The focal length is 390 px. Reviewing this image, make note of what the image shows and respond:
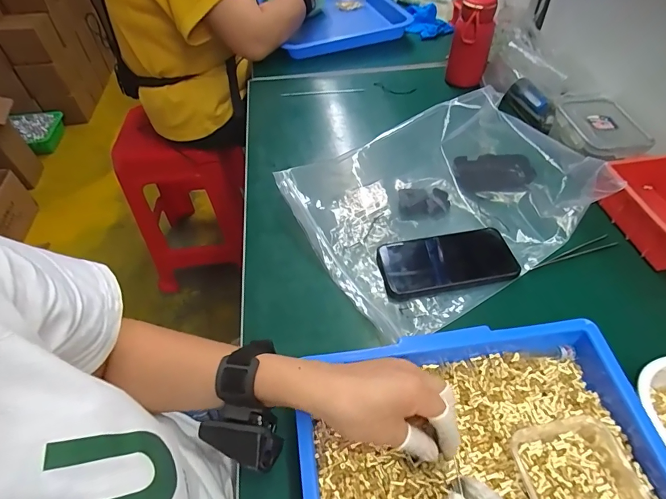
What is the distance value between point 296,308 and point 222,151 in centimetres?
72.5

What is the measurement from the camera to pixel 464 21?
2.202 feet

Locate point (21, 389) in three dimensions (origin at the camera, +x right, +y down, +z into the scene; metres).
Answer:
(-0.137, 0.062, 0.176)

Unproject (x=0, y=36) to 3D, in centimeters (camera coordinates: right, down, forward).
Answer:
(-165.2, -105.7, 196.4)

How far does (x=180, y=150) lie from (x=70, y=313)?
94.0 centimetres

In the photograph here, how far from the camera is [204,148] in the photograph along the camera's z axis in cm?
107.2

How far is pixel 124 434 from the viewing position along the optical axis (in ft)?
0.672

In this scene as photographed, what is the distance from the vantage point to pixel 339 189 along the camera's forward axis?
1.904 ft

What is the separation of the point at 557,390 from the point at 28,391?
402 millimetres

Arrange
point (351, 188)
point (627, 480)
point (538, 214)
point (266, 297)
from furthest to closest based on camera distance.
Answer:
point (351, 188), point (538, 214), point (266, 297), point (627, 480)

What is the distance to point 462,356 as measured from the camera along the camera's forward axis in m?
0.384

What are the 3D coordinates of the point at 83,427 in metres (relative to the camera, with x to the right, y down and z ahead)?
(-0.119, 0.085, 0.190)

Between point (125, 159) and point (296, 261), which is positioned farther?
point (125, 159)

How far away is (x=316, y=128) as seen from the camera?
0.662m

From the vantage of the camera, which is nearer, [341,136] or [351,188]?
[351,188]

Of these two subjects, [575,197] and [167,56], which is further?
[167,56]

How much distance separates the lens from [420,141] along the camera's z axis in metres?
0.581

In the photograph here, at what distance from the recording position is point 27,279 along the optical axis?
8.49 inches

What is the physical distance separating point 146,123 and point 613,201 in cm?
118.7

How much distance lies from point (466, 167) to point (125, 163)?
94.7 centimetres

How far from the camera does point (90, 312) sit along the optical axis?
267 mm

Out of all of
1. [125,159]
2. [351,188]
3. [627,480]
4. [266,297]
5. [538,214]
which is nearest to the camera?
[627,480]

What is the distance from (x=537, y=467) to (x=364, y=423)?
0.513ft
